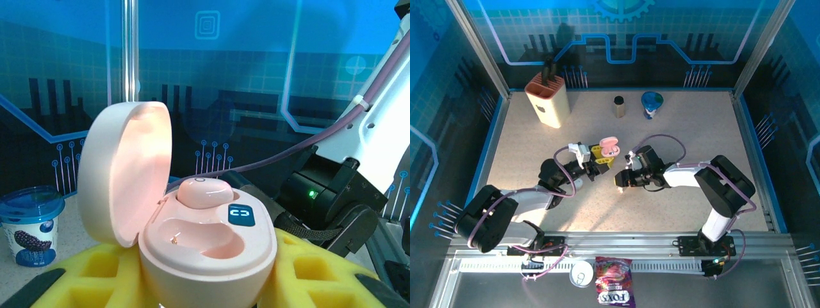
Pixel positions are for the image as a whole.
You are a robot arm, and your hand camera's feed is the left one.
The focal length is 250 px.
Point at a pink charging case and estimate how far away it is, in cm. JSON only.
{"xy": [211, 250], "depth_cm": 6.9}
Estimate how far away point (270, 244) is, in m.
0.066
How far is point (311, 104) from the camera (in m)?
0.658
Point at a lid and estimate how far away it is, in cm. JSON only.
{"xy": [125, 173], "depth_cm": 7.5}
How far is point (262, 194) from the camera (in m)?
0.197
